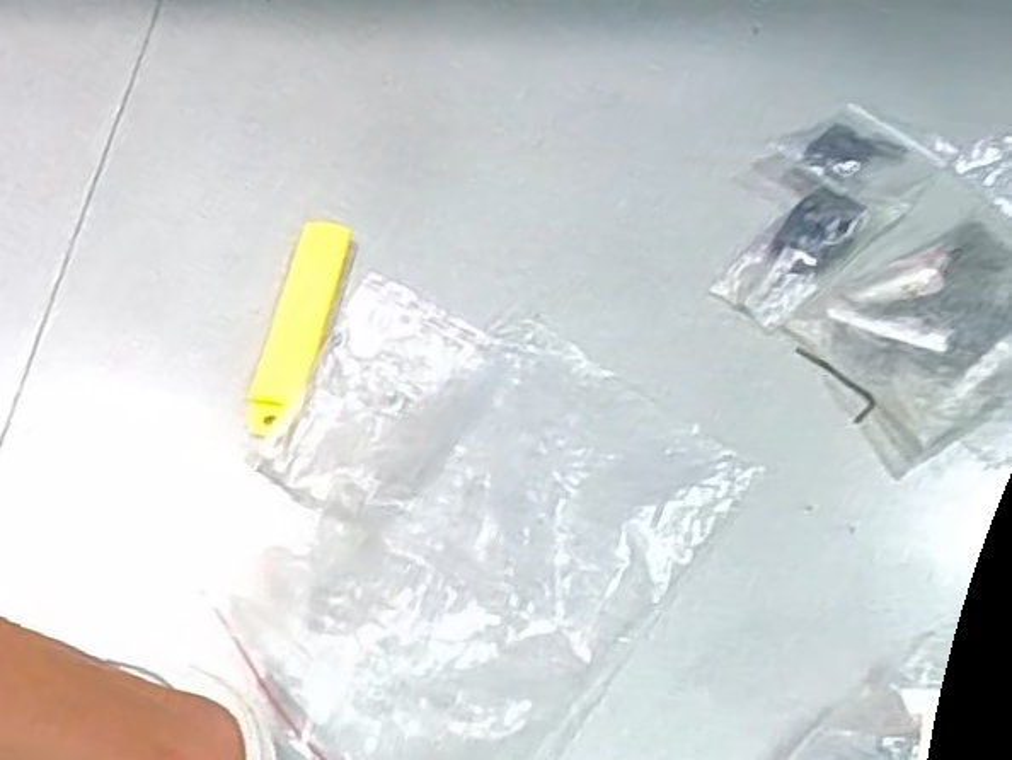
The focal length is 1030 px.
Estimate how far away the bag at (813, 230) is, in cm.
56.0
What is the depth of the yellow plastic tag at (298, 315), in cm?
51.3
